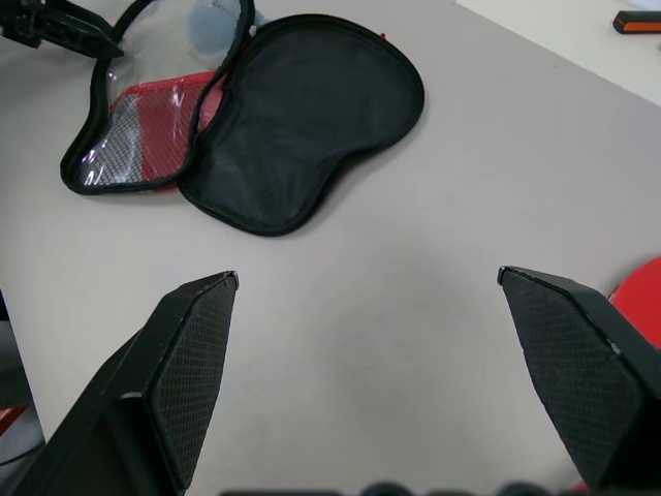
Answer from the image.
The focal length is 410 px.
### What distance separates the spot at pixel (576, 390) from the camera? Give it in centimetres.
That's 7.3 centimetres.

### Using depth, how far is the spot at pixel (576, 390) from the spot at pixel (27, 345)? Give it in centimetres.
It comes to 28.9 centimetres.

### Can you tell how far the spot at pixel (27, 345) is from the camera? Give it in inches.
It's 9.7 inches away.

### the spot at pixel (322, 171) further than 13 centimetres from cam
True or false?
True.

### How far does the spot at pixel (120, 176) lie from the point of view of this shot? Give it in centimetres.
Close to 31.3 centimetres.

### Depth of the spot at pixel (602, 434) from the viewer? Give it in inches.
Close to 2.6 inches.

